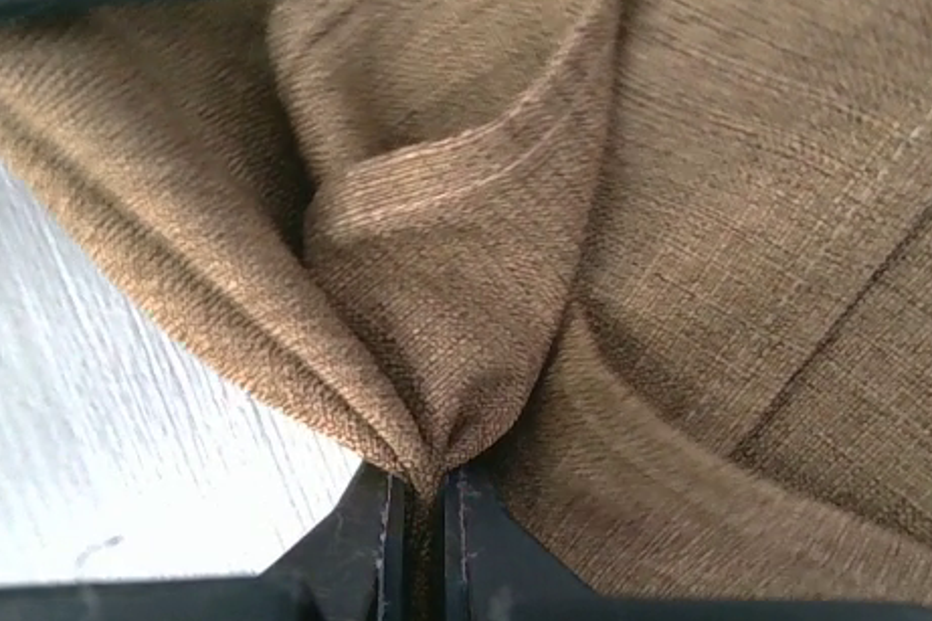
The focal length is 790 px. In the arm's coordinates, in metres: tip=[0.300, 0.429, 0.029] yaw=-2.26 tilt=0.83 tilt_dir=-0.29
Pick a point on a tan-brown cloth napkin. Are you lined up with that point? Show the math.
Tan-brown cloth napkin: pixel (676, 193)
Spot straight below the gripper: (455, 456)
Offset right in the picture ≈ 0.041 m
Offset up in the picture ≈ 0.051 m
Picture right, in the arm's axes = (cos(yaw), sin(yaw)) = (cos(-2.26), sin(-2.26)) = (-0.636, -0.772)
Picture up, in the arm's axes = (-sin(yaw), cos(yaw)) = (0.772, -0.636)
Move = offset right * picture right + offset up * picture up = 0.041 * (-0.636, -0.772) + 0.051 * (0.772, -0.636) = (0.013, -0.064) m
New position = tip + move = (0.300, 0.429) + (0.013, -0.064) = (0.313, 0.365) m
Length of the move = sqrt(0.013^2 + (-0.064)^2) = 0.065 m
Lined up (within 0.02 m)? 0.065 >= 0.02, so no
